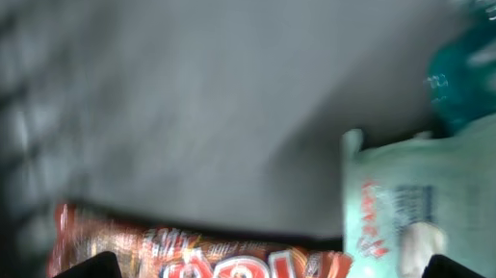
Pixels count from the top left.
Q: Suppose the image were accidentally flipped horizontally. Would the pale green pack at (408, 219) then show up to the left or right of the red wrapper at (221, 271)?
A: left
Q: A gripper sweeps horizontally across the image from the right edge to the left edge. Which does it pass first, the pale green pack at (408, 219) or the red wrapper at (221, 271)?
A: the pale green pack
